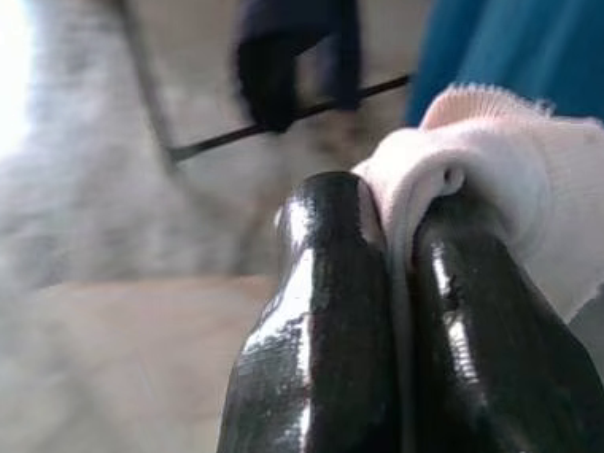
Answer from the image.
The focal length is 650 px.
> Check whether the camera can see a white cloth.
yes
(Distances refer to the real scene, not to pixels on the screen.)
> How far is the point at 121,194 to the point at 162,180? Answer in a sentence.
The 3D distance between the point at 121,194 and the point at 162,180 comes to 66 millimetres.
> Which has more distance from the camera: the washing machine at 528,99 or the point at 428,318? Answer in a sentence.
I don't see the washing machine anywhere in the frame.
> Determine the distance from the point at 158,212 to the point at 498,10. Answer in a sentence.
From the point at 158,212 to the point at 498,10 it is 568 millimetres.
